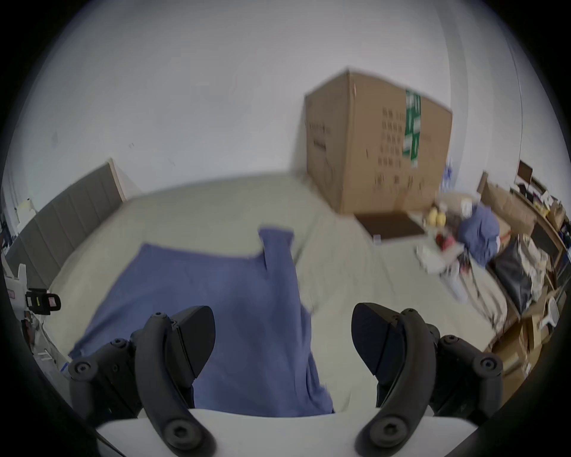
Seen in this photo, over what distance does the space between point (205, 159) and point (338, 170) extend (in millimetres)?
867

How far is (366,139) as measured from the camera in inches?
17.74

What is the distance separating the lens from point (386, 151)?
0.47 metres

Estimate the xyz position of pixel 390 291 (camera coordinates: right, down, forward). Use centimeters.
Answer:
(24.9, 14.7, 33.6)

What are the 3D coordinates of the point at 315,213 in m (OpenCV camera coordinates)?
(0.113, -0.058, 0.623)

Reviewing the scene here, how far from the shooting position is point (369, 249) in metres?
0.46

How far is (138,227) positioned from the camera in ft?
1.96

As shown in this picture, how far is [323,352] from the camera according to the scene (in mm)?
248

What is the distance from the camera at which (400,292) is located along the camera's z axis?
0.33 m

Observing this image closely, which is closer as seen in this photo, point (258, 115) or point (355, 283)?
point (355, 283)

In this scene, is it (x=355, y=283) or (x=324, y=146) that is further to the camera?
(x=324, y=146)

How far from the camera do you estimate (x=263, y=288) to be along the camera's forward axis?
362 millimetres

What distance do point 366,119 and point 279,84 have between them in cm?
68.6

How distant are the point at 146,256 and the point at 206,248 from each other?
236 millimetres

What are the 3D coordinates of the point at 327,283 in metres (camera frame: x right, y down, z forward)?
(0.097, 0.126, 0.374)

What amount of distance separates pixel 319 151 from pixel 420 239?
57.9 centimetres

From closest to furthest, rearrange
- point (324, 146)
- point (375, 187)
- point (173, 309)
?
point (173, 309), point (375, 187), point (324, 146)

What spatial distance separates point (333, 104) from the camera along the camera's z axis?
488mm

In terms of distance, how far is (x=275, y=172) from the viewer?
3.524 feet

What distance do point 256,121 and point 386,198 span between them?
841mm

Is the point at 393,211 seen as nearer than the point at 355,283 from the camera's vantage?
No

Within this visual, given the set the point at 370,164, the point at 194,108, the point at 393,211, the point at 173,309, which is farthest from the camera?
the point at 194,108

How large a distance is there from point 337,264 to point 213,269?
32.1 centimetres
